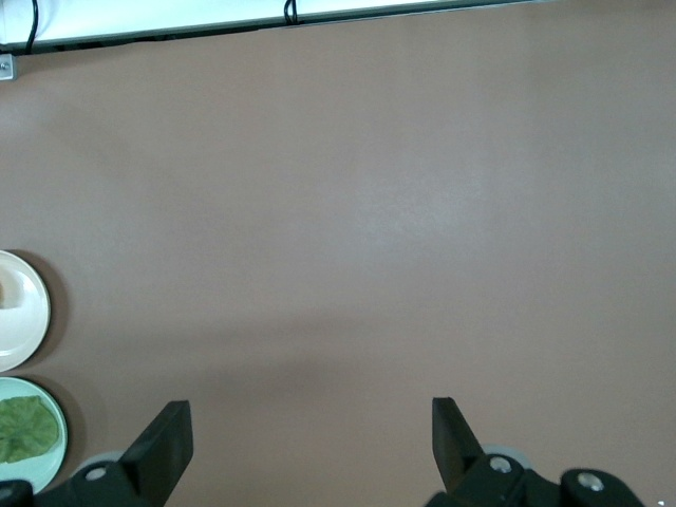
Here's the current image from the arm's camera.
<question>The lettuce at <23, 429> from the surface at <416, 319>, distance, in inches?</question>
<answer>25.8 in</answer>
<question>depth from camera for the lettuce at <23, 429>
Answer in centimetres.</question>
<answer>65.2 cm</answer>
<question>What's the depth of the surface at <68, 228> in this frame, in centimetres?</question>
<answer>66.9 cm</answer>
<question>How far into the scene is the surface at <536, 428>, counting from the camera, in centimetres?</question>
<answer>63.4 cm</answer>
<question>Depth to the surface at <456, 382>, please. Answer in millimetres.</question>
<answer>640 mm</answer>
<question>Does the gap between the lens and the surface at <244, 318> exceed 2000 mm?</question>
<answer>no</answer>
